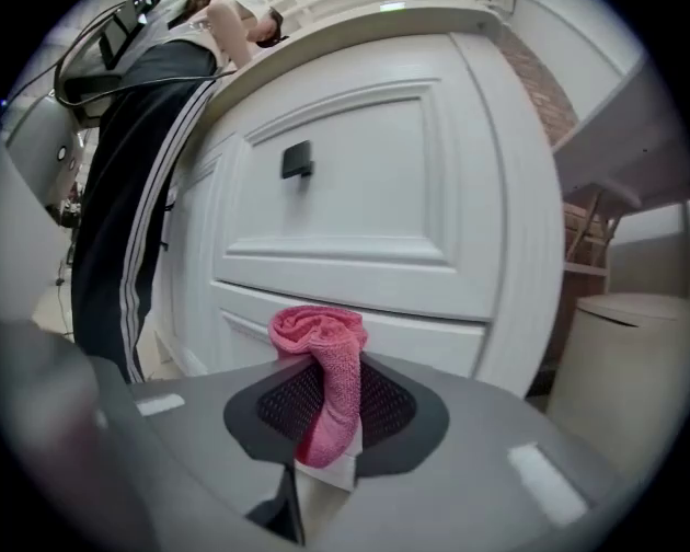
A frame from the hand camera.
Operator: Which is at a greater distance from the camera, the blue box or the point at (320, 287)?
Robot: I can't see the blue box here.
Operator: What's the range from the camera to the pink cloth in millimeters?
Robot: Roughly 86 millimetres
